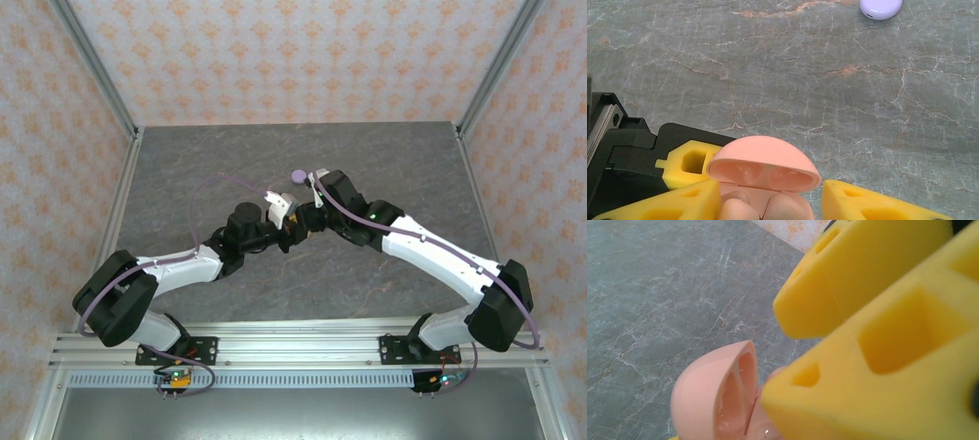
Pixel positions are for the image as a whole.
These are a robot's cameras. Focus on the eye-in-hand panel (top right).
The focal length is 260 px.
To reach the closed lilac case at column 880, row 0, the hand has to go right.
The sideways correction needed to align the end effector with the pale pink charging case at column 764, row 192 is 0.3 centimetres left.
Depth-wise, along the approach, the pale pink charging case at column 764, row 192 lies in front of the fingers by 1.1 centimetres.
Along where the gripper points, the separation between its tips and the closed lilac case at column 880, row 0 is 26.1 centimetres.
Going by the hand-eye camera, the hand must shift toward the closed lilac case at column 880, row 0 up.
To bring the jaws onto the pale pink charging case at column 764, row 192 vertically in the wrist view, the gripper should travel 1.2 centimetres down.
